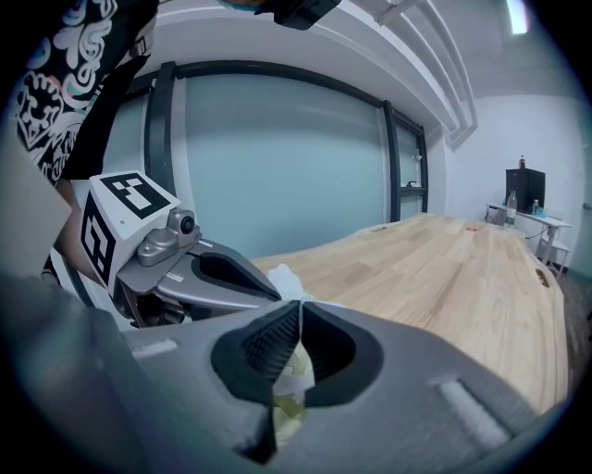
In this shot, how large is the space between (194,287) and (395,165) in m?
1.543

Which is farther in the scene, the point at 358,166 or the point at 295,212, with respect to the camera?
the point at 358,166

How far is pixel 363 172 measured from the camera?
1064mm

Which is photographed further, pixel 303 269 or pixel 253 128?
pixel 253 128

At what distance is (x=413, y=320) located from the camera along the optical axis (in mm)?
164

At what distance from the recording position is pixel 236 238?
2.546 feet

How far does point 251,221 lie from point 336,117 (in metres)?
0.969

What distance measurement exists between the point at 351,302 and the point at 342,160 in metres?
1.000

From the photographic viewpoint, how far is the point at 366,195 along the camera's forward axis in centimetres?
113.0

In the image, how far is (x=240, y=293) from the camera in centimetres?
10.8

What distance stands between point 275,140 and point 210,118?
0.392 metres

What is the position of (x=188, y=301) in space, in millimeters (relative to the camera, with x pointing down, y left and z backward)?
(50, 80, -80)

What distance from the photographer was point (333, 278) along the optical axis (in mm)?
323

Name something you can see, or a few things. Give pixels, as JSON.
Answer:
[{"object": "white wet wipe", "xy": [284, 277]}]

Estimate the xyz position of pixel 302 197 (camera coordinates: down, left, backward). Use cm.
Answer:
(-21.9, -2.3, -89.0)

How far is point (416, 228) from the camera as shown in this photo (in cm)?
59.2

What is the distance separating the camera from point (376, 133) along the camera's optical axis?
3.417 ft
